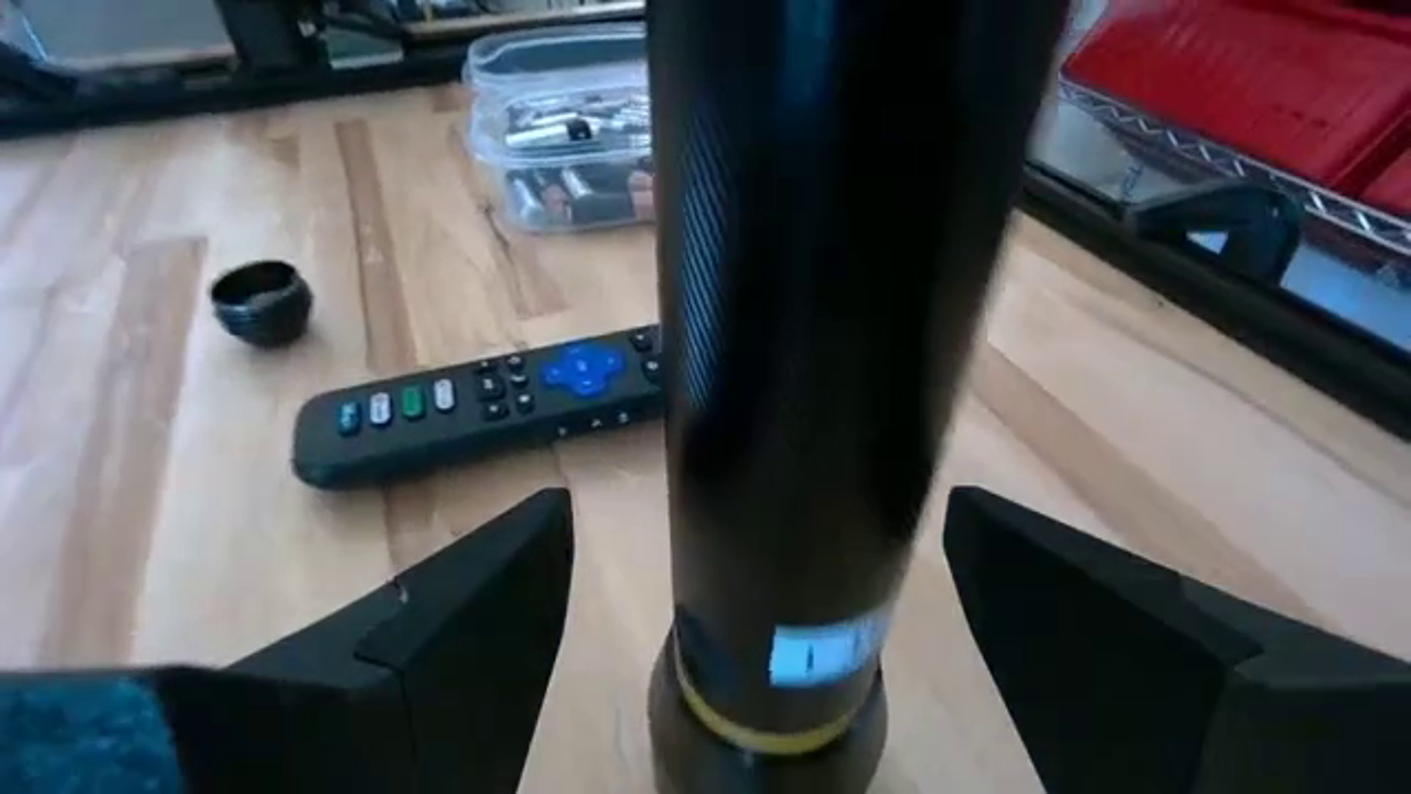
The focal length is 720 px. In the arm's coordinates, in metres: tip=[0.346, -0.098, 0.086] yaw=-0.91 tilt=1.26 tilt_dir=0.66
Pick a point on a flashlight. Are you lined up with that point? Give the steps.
Flashlight: at (838, 331)
Going straight down, the gripper lands at: (740, 783)
Error right in the picture ≈ 0.003 m
Error up in the picture ≈ -0.015 m (measured parallel to the ground, though from here the point appears above the landing spot)
Picture right, in the arm's axes = (cos(yaw), sin(yaw)) = (cos(-0.91), sin(-0.91)) = (0.614, -0.790)
Picture up, in the arm's axes = (-sin(yaw), cos(yaw)) = (0.790, 0.614)
Move = error right · picture right + error up · picture up = 0.003 · (0.614, -0.790) + (-0.015) · (0.790, 0.614) = (-0.010, -0.012) m
Target = tip + move = (0.346, -0.098) + (-0.010, -0.012) = (0.336, -0.110) m
Length of the move = √((-0.010)² + (-0.012)²) = 0.016 m
Lined up (within 0.02 m)? 0.016 < 0.02, so yes
